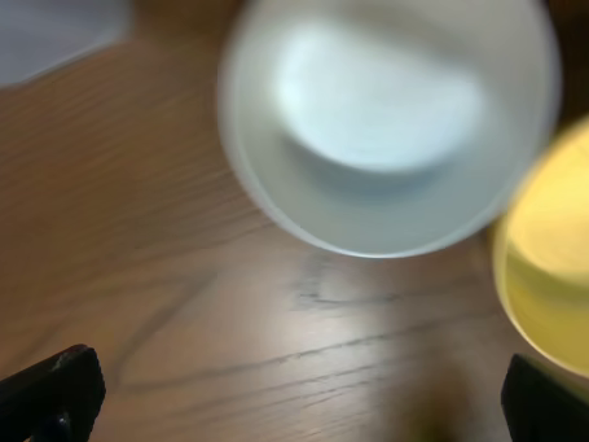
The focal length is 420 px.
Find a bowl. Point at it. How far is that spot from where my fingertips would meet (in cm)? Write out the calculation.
Where the fingertips would meet: at (295, 386), depth ≈ 9.5 cm
Bowl: at (391, 96), depth ≈ 19.6 cm
Ahead = object depth − fingertip depth = 19.6 − 9.5 = 10.1 cm
Right of the fingertips ≈ 4.5 cm
Down from the fingertips ≈ -9.8 cm
Straight-line distance = √(ahead² + right² + down²) = √(10.1² + 4.5² + (-9.8)²) = 14.8 cm
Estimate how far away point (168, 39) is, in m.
0.197
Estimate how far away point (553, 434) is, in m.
0.078
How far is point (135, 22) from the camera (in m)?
0.196
